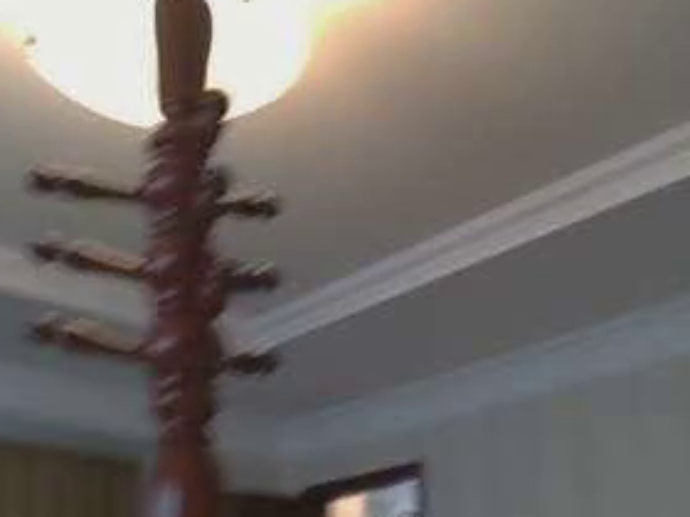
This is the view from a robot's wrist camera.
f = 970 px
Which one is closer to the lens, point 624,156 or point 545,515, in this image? Point 624,156 is nearer the lens.
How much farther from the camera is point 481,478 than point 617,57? by 186 cm
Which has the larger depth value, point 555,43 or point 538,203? Point 538,203 is the more distant one.
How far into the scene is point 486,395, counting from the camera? 461 cm.
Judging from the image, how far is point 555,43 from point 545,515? roughly 236 cm
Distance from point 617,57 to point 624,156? Close to 55 cm.
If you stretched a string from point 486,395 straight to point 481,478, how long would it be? Estimated: 40 cm.
